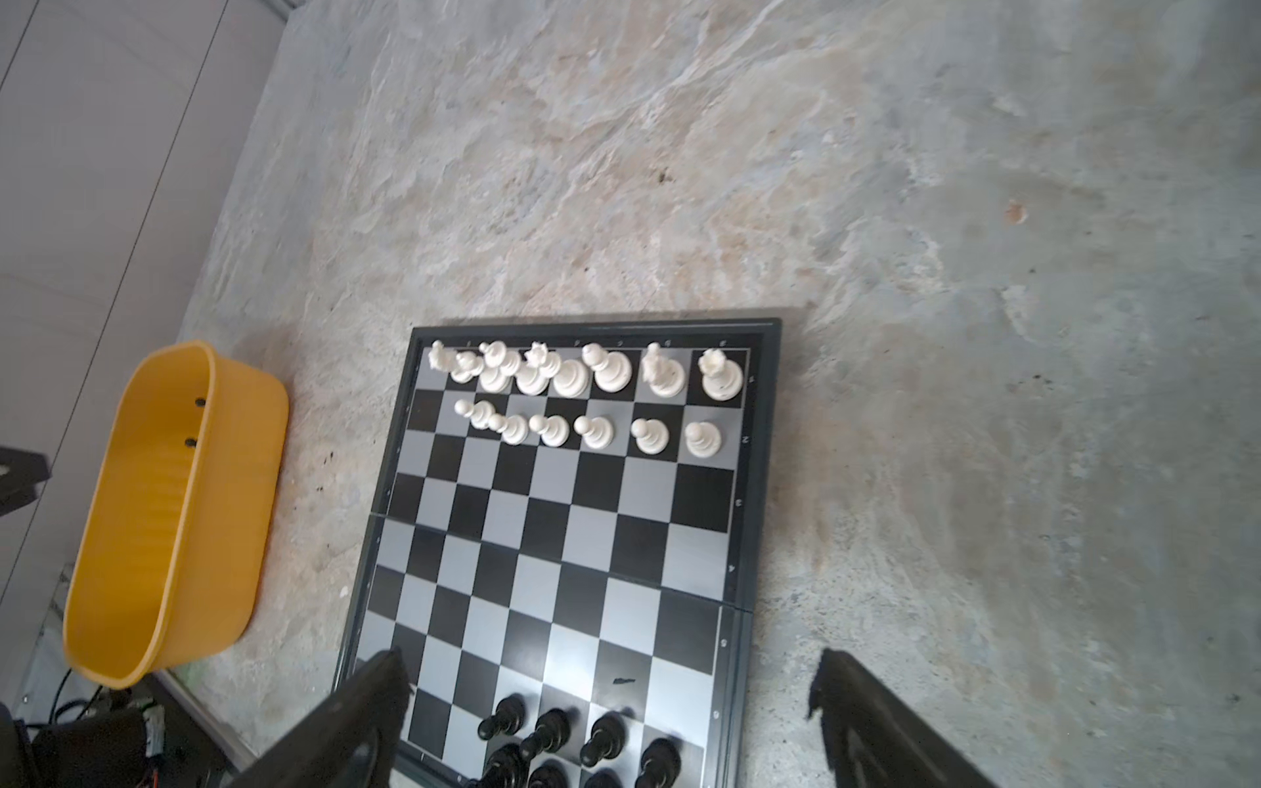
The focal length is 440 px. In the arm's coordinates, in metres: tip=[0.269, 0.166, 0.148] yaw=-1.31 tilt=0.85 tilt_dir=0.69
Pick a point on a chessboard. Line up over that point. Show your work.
Chessboard: pixel (558, 581)
Going straight down, the gripper lands at: (717, 617)
Offset right in the image ≈ -0.081 m
Offset up in the image ≈ 0.013 m
Image right, in the arm's axes = (cos(yaw), sin(yaw)) = (cos(-1.31), sin(-1.31)) = (0.258, -0.966)
Image up, in the arm's axes = (-sin(yaw), cos(yaw)) = (0.966, 0.258)
Move = offset right * image right + offset up * image up = -0.081 * (0.258, -0.966) + 0.013 * (0.966, 0.258) = (-0.008, 0.082) m
Goal = tip + move = (0.269, 0.166) + (-0.008, 0.082) = (0.261, 0.248) m
Distance to move = sqrt((-0.008)^2 + 0.082^2) = 0.082 m
Lined up already (within 0.02 m)? 0.082 >= 0.02, so no
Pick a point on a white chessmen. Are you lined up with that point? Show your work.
White chessmen: pixel (720, 370)
Going straight down, the gripper lands at: (717, 617)
Offset right in the image ≈ 0.014 m
Offset up in the image ≈ 0.097 m
Image right, in the arm's axes = (cos(yaw), sin(yaw)) = (cos(-1.31), sin(-1.31)) = (0.258, -0.966)
Image up, in the arm's axes = (-sin(yaw), cos(yaw)) = (0.966, 0.258)
Move = offset right * image right + offset up * image up = 0.014 * (0.258, -0.966) + 0.097 * (0.966, 0.258) = (0.097, 0.012) m
Goal = tip + move = (0.269, 0.166) + (0.097, 0.012) = (0.366, 0.178) m
Distance to move = sqrt(0.097^2 + 0.012^2) = 0.098 m
Lined up (within 0.02 m)? 0.098 >= 0.02, so no
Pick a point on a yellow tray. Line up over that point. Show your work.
Yellow tray: pixel (225, 400)
Going straight down, the gripper lands at: (717, 617)
Offset right in the image ≈ -0.366 m
Offset up in the image ≈ 0.140 m
Image right, in the arm's axes = (cos(yaw), sin(yaw)) = (cos(-1.31), sin(-1.31)) = (0.258, -0.966)
Image up, in the arm's axes = (-sin(yaw), cos(yaw)) = (0.966, 0.258)
Move = offset right * image right + offset up * image up = -0.366 * (0.258, -0.966) + 0.140 * (0.966, 0.258) = (0.041, 0.390) m
Goal = tip + move = (0.269, 0.166) + (0.041, 0.390) = (0.310, 0.556) m
Distance to move = sqrt(0.041^2 + 0.390^2) = 0.392 m
Lined up already (within 0.02 m)? 0.392 >= 0.02, so no
